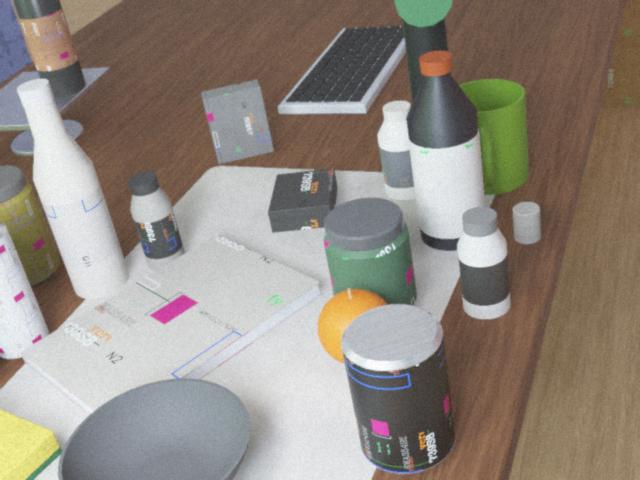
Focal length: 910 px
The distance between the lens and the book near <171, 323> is eighty-eight centimetres.
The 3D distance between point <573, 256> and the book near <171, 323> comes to one hundred twenty-five centimetres.
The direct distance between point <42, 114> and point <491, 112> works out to forty-five centimetres.
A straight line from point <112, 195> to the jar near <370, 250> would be forty-eight centimetres long.
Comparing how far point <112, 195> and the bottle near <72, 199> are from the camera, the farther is point <112, 195>.
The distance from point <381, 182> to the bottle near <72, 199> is thirty-six centimetres.
